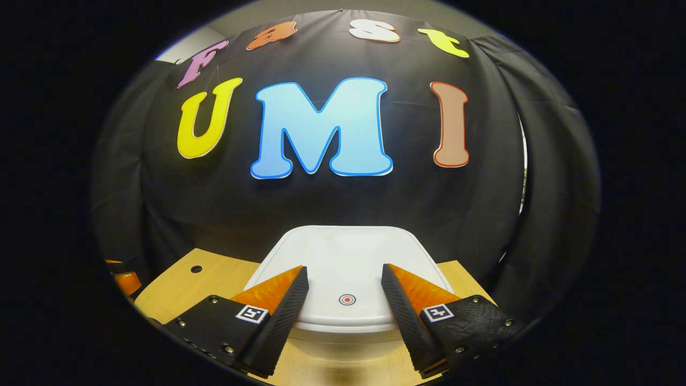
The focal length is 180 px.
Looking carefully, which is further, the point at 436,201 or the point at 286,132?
the point at 436,201

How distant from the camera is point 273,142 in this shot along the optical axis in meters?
0.376

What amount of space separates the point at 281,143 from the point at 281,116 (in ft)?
0.271

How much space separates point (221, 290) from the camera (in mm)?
354

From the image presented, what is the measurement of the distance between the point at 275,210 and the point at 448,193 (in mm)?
511

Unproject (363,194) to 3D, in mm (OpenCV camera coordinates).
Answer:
(48, -9, 427)

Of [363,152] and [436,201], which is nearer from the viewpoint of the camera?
[363,152]

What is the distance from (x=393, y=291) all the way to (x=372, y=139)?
1.162 feet

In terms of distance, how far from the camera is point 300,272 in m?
0.130

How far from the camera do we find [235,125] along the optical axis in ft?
1.223

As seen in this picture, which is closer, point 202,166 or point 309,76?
point 309,76

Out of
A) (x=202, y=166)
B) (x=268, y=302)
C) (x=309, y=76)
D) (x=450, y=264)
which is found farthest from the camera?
(x=450, y=264)

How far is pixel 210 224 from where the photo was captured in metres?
0.466

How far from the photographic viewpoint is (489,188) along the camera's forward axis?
16.85 inches

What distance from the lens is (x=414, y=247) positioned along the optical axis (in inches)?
8.67

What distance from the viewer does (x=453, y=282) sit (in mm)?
414

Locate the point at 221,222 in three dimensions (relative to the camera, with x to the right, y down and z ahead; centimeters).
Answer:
(-41.4, 9.2, 46.1)

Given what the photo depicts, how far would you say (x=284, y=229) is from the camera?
0.460m

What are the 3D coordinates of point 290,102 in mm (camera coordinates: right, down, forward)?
(-134, -271, 351)

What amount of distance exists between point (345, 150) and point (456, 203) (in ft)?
1.290

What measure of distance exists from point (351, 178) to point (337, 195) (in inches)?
2.28

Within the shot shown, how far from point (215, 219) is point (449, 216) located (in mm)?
781

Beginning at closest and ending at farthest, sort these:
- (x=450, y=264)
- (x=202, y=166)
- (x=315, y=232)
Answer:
(x=315, y=232) → (x=202, y=166) → (x=450, y=264)
